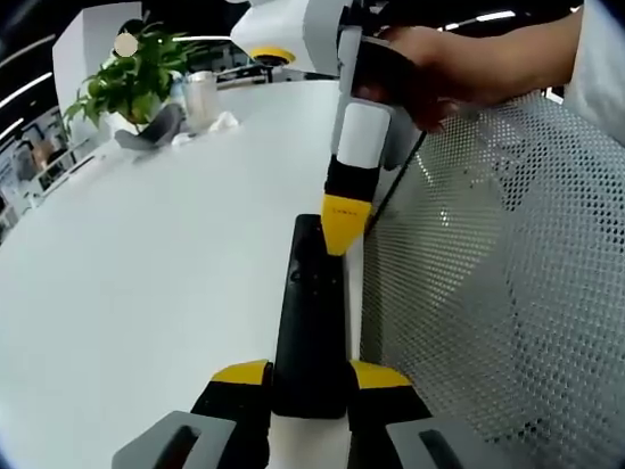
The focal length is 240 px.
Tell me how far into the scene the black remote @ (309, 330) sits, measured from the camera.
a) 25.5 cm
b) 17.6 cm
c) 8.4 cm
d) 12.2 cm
d)
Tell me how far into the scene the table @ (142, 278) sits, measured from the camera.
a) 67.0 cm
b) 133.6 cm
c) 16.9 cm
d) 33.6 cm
c)
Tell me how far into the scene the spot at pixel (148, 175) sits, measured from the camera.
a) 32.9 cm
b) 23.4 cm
a)
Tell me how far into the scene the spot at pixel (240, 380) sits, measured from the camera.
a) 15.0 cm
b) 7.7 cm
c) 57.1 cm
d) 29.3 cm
b)
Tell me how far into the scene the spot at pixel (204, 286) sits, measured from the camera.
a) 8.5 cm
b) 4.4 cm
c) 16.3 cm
c)
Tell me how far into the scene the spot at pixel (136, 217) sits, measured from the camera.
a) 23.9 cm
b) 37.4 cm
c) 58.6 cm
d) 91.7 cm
a)
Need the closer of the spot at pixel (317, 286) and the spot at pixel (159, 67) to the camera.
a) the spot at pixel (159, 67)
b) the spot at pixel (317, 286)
b)
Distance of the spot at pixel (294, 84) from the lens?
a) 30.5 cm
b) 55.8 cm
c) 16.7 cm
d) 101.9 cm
d)
